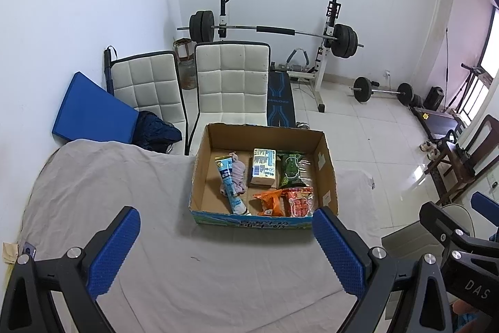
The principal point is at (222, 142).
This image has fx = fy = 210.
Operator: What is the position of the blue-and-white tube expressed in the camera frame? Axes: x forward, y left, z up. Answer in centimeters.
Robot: [48.8, -1.3, -9.5]
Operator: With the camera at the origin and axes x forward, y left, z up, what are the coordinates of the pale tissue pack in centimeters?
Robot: [53.7, -9.5, -6.0]
